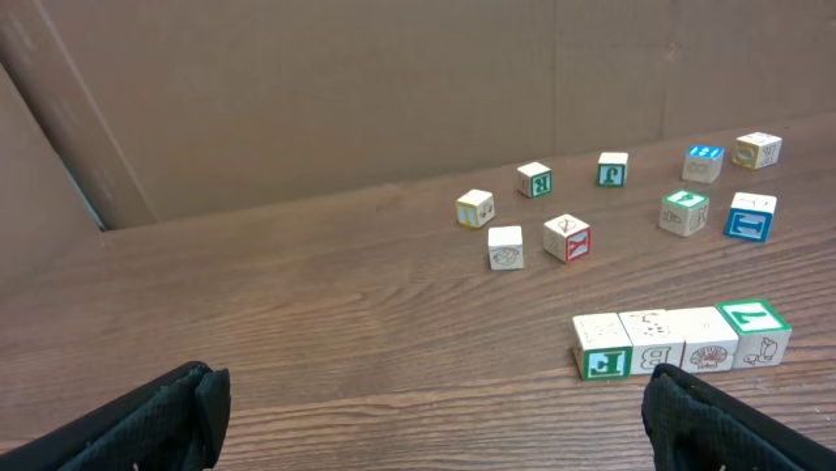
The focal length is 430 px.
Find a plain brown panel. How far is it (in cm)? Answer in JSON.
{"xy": [327, 90], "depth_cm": 57.2}
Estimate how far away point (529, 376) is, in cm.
29.0
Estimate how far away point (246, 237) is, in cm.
56.0
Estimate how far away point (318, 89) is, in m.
0.573
